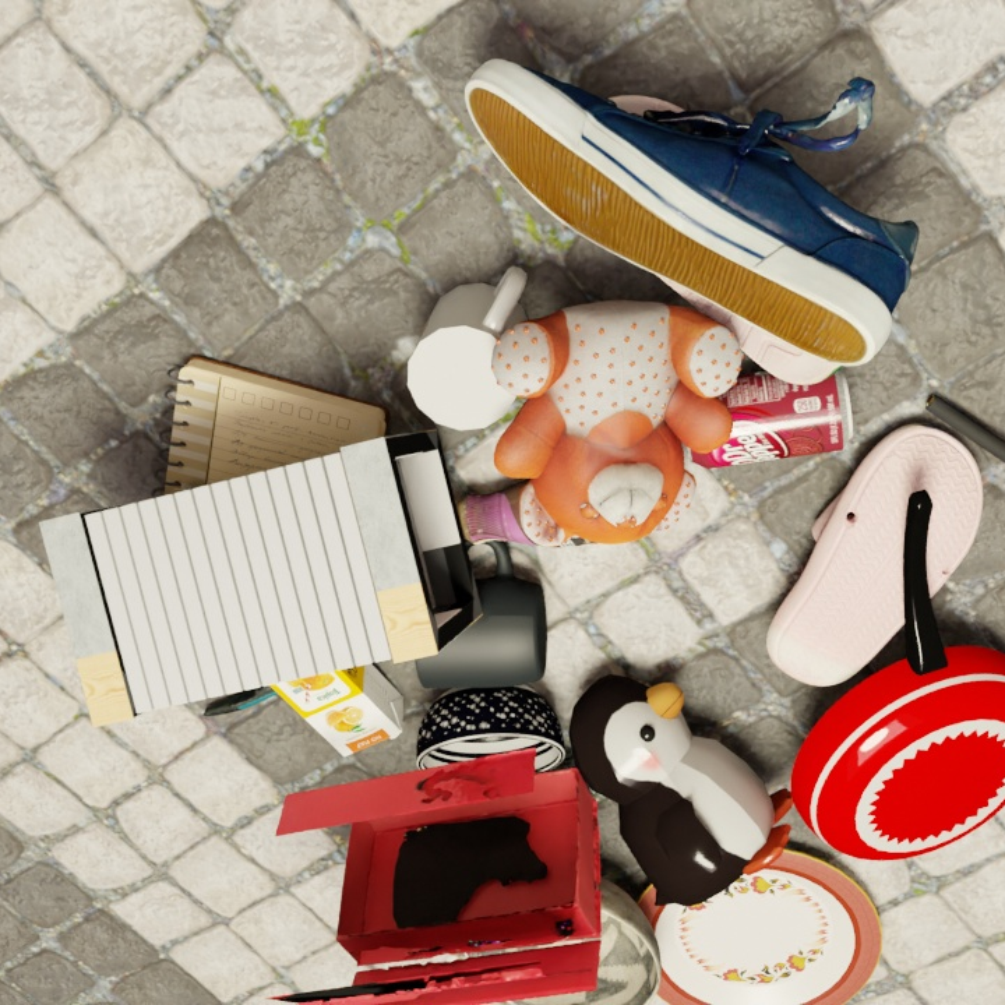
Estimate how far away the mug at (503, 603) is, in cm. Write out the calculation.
Edges: (491, 542), (491, 688)
Real span across the view ≈ 11.4 cm
Span in the image = 688 − 542 = 146 px
Focal length ≈ 1280 px
Distance = focal length × real span / span in the image = 1280 × 11.4 / 146 = 99.9 cm
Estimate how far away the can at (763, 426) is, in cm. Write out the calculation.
Edges: (692, 455), (851, 434)
Real span across the view ≈ 11.3 cm
Span in the image = √((851 − 692)² + (455 − 434)²) = 160 px
Distance = focal length × real span / span in the image = 1280 × 11.3 / 160 = 90.4 cm
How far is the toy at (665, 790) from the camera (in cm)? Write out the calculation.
Edges: (600, 676), (726, 888)
Real span across the view ≈ 19.9 cm
Span in the image = √((726 − 600)² + (888 − 676)²) = 247 px
Distance = focal length × real span / span in the image = 1280 × 19.9 / 247 = 103.1 cm
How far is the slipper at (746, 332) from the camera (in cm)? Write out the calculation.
Edges: (610, 98), (801, 385)
Real span across the view ≈ 22.9 cm
Span in the image = √((801 − 610)² + (385 − 98)²) = 345 px
Distance = focal length × real span / span in the image = 1280 × 22.9 / 345 = 85.0 cm
